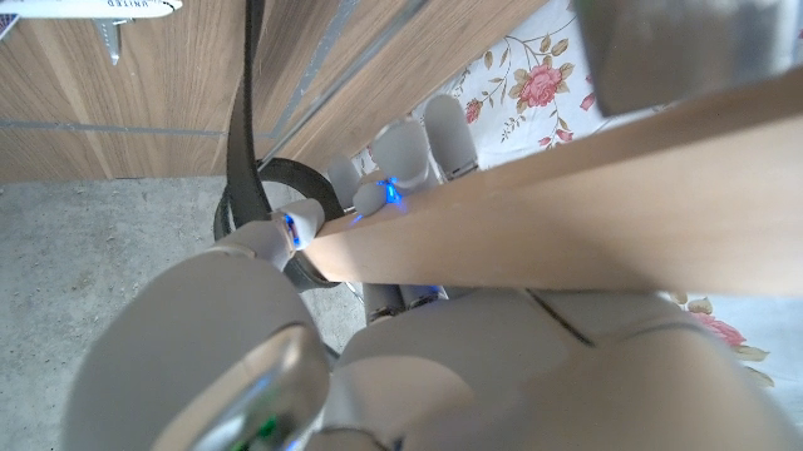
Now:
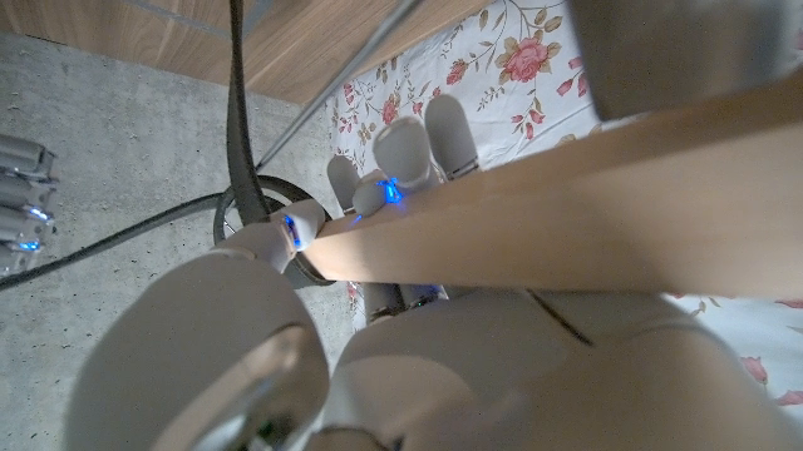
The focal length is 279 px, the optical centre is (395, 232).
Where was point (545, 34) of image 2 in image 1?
[554, 58]
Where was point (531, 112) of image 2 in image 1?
[558, 132]
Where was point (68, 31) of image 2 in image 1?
[145, 168]
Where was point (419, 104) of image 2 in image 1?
hidden
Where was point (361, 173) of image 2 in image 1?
hidden
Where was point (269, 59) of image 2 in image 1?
[301, 144]
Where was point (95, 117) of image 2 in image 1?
[169, 229]
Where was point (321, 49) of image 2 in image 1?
[344, 124]
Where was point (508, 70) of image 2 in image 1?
[524, 99]
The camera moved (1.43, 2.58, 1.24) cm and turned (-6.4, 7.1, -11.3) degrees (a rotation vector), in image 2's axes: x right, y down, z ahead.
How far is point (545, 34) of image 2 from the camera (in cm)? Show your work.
Same point in image 1: (554, 58)
Lens distortion: small, but non-square pixels can throw off triangulation
Depth by eye ~ 39.8 cm
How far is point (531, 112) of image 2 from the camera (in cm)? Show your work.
Same point in image 1: (558, 132)
Lens distortion: small, but non-square pixels can throw off triangulation
Depth by eye ~ 42.1 cm
